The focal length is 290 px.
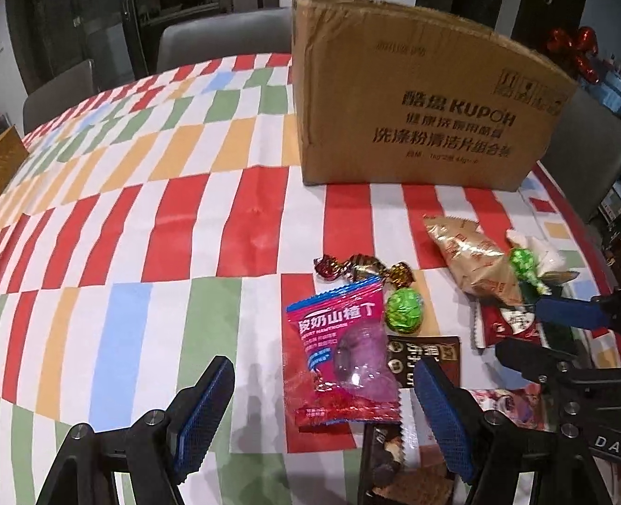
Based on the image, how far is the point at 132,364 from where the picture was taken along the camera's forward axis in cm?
15.0

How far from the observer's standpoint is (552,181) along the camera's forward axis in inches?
10.95

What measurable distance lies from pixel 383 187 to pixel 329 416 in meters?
0.19

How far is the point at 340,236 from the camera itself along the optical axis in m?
0.21

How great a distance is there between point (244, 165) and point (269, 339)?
0.561ft

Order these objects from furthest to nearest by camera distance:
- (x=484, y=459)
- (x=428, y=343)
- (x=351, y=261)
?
1. (x=351, y=261)
2. (x=428, y=343)
3. (x=484, y=459)

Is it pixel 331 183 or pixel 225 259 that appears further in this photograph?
pixel 331 183

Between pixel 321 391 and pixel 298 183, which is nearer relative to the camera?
pixel 321 391

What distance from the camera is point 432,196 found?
23.8 cm

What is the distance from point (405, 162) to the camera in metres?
0.22

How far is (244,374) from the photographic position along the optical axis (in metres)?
0.15

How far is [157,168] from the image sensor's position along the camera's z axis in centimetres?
26.8

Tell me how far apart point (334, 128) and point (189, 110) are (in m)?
0.27

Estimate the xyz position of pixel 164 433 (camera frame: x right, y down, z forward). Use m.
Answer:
(-0.043, 0.050, 0.062)

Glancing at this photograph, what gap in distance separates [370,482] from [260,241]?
168 millimetres

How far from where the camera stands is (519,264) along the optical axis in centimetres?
17.6

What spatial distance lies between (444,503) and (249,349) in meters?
0.14

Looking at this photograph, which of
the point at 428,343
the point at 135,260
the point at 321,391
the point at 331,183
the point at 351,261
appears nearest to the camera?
the point at 321,391

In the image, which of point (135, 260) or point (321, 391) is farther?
point (135, 260)

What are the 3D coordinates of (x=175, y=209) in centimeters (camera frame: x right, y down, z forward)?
(-11.6, -4.0, 22.9)

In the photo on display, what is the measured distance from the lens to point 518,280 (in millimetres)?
183

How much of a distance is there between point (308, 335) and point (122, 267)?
6.31 inches

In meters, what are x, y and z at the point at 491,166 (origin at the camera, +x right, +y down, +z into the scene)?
(0.166, -0.086, 0.222)
